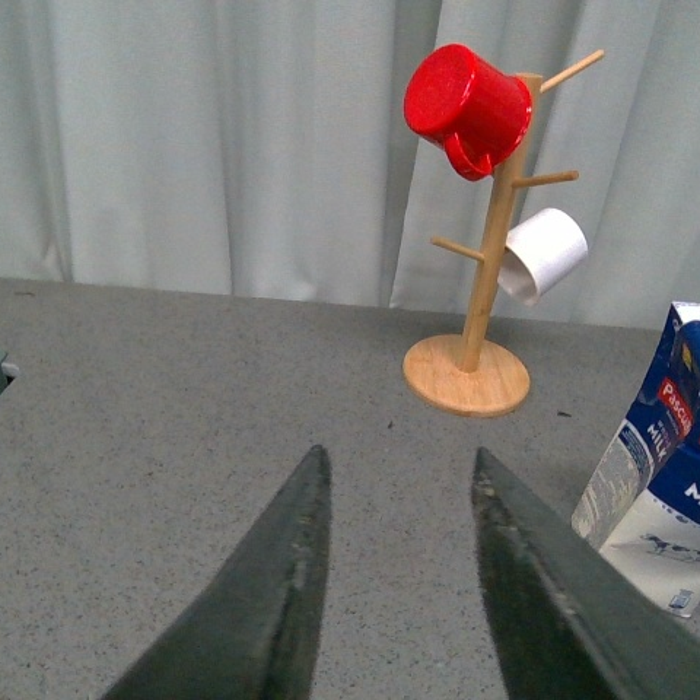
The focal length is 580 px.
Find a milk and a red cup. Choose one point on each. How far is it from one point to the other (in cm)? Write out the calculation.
Milk: at (697, 452), depth ≈ 30.7 cm
Red cup: at (464, 102), depth ≈ 39.7 cm
Offset in the image plane ≈ 24.9 cm
Depth offset = 39.7 - 30.7 = 9.0 cm
Distance = sqrt(offset in the image plane^2 + depth offset^2) = sqrt(24.9^2 + 9.0^2) = 26.5 cm
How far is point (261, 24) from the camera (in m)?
0.57
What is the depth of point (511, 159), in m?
0.47
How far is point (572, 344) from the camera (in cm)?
68.0
